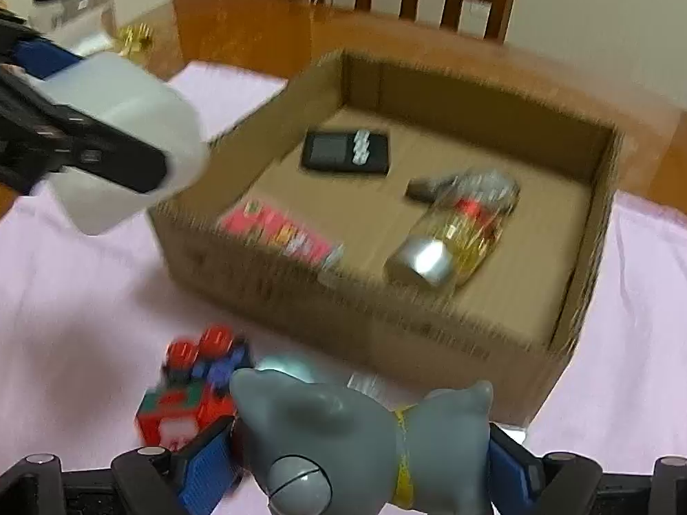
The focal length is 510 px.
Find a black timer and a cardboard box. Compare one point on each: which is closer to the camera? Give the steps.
Black timer: at (347, 152), depth ≈ 38.9 cm
Cardboard box: at (583, 279), depth ≈ 25.6 cm
Comparison: 25.6 < 38.9
Closer: cardboard box
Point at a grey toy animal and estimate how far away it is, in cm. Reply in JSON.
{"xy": [363, 451], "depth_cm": 11.0}
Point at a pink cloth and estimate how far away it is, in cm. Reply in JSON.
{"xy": [686, 334], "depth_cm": 31.3}
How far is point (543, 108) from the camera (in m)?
0.369
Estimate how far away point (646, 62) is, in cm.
165.0
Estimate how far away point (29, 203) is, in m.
0.393
